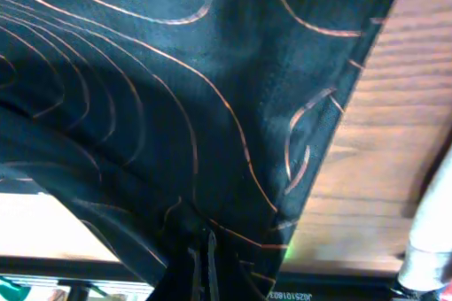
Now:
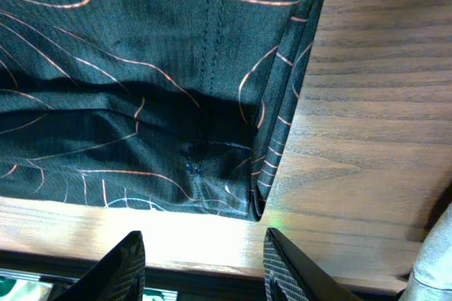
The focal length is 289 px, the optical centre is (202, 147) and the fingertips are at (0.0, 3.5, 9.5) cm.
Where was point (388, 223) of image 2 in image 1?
[384, 201]
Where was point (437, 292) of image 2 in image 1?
[431, 256]
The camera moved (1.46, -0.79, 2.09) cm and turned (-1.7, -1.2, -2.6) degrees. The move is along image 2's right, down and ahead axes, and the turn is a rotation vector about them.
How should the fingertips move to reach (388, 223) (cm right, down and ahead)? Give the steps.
Match in image 1: (384, 201)
Lens distortion: small
Corrected for the turn = (384, 201) rotated by (1.7, 1.2, 2.6) degrees = (389, 201)
Disparity in y = 201 − 223 = -22 px
Pixels from centre = 201 − 147 = 54 px
Depth = (focal length × move down − pixels from centre × move ahead) / disparity = (289 × (-0.79) − 54 × 2.09) / (-22) = (-228.31 − 112.86) / (-22) = -341.17 / (-22) = 15.5 cm
Right of the camera = (x − centre x) × depth / focal length = (388 − 202) × 15.5 / 289 = 10.0 cm
Down from the camera = (y − centre y) × depth / focal length = (223 − 147) × 15.5 / 289 = 4.1 cm
Offset = (right, down, depth) − fingertips = (10.0, 4.1, 15.5) − (0.0, 3.5, 9.5) = (10.0, 0.6, 6.0) cm
Between the fingers? no
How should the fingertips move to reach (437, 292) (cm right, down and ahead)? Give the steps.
Match in image 1: (431, 256)
Lens distortion: small
Corrected for the turn = (431, 256) rotated by (1.7, 1.2, 2.6) degrees = (433, 258)
Disparity in y = 258 − 292 = -34 px
Pixels from centre = 258 − 147 = 111 px
Depth = (focal length × move down − pixels from centre × move ahead) / disparity = (289 × (-0.79) − 111 × 2.09) / (-34) = (-228.31 − 231.99) / (-34) = -460.3 / (-34) = 13.5 cm
Right of the camera ≈ 11.1 cm
Down from the camera ≈ 6.9 cm
Offset = (right, down, depth) − fingertips = (11.1, 6.9, 13.5) − (0.0, 3.5, 9.5) = (11.1, 3.4, 4.0) cm
Between the fingers? no
